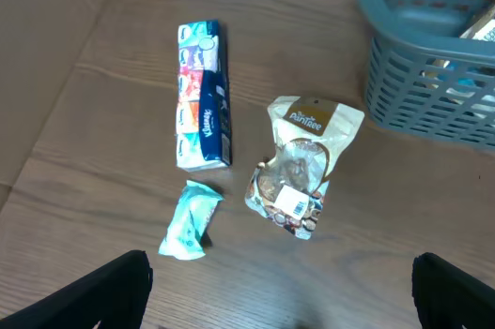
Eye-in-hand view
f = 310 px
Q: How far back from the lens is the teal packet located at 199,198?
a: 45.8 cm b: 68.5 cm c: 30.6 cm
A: a
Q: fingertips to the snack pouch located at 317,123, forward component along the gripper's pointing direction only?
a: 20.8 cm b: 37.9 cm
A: b
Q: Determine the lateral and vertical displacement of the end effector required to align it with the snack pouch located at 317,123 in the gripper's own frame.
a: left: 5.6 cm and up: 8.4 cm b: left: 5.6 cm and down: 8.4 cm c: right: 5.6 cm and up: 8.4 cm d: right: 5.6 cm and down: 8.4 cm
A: d
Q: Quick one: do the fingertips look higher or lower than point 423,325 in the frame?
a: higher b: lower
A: a
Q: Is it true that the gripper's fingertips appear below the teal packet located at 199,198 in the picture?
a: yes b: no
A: a
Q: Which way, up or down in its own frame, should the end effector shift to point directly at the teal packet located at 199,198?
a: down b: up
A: a
